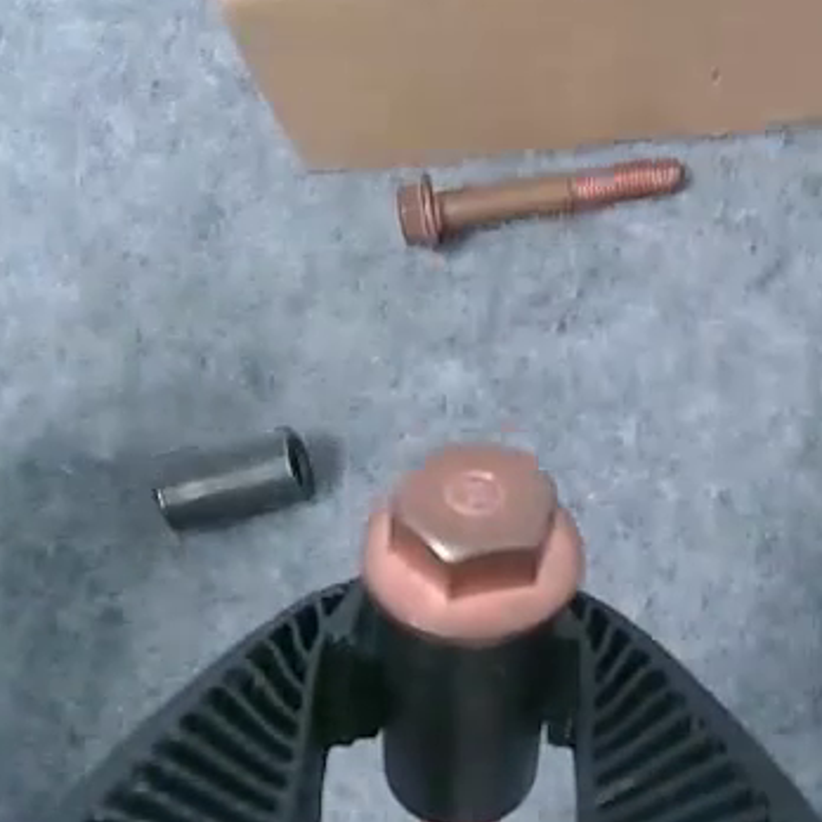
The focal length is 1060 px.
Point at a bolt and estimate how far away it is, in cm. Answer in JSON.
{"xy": [431, 213], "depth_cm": 27.6}
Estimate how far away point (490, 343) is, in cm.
27.8
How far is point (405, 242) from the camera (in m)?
0.29
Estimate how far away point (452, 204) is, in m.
0.28
